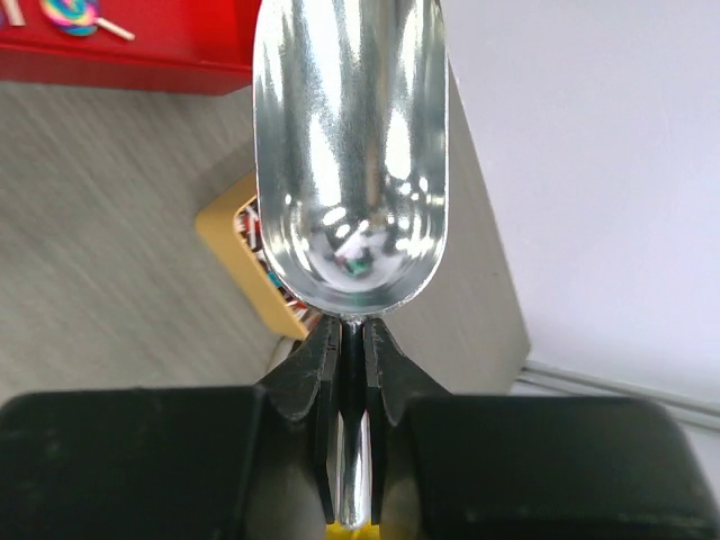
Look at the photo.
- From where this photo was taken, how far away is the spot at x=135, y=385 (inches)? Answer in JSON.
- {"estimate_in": 11}
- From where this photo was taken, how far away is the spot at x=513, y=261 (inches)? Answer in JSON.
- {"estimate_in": 24}
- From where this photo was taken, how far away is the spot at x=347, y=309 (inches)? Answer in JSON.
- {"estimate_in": 5}
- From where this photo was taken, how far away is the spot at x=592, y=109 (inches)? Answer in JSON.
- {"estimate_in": 17}
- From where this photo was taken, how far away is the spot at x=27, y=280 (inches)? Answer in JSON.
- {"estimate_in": 9}
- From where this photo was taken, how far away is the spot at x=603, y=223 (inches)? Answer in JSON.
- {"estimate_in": 20}
